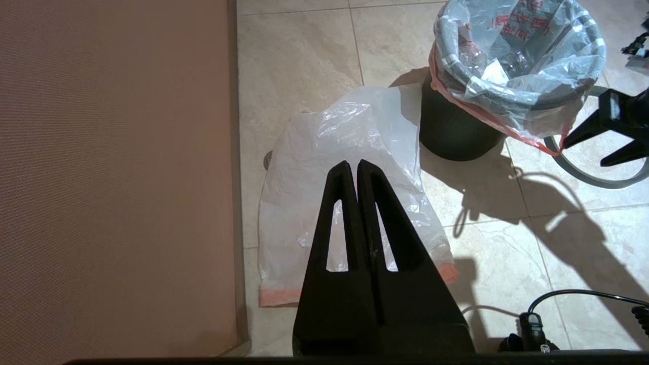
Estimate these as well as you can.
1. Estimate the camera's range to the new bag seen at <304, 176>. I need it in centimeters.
roughly 55.6 centimeters
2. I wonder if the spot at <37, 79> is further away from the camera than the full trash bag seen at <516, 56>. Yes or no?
no
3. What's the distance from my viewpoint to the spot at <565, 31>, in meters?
roughly 0.534 meters
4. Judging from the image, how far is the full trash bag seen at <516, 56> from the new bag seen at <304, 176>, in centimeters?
roughly 45.3 centimeters
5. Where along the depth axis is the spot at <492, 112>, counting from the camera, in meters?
roughly 0.484 meters
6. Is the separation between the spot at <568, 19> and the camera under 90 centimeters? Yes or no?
yes
